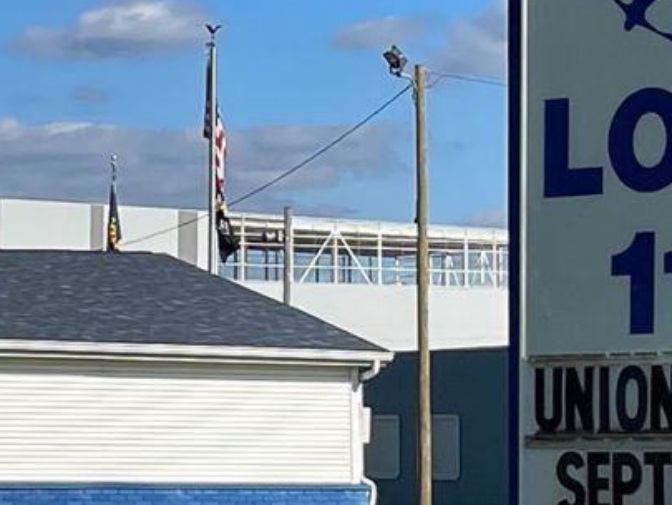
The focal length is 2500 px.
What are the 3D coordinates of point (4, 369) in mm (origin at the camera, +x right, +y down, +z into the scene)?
(-4535, 1599, 34206)

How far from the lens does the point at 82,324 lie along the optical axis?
1390 inches

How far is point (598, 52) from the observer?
867 cm

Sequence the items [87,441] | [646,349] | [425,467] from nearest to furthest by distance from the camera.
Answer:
[646,349] → [87,441] → [425,467]

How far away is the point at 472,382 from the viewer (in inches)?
2283

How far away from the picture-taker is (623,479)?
867 centimetres

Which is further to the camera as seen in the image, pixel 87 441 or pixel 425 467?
pixel 425 467

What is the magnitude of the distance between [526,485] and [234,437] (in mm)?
26758

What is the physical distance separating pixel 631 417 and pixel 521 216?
2.65 ft

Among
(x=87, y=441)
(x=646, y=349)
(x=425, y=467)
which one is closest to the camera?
(x=646, y=349)

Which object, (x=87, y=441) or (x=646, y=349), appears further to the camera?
(x=87, y=441)

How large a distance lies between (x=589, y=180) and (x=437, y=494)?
5139cm

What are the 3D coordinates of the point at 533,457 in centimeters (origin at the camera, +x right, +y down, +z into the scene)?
(70, 72, 891)

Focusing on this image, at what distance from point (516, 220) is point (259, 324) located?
91.9 ft

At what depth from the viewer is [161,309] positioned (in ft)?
122

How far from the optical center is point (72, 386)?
34.5 metres

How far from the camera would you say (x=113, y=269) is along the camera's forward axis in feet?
131

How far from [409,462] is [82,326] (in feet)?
83.7

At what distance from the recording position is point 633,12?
8620 mm

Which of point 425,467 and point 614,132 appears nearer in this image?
point 614,132

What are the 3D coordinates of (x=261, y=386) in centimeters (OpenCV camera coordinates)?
(-107, 190, 3585)

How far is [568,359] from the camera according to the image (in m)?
8.79

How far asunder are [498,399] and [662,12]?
1874 inches
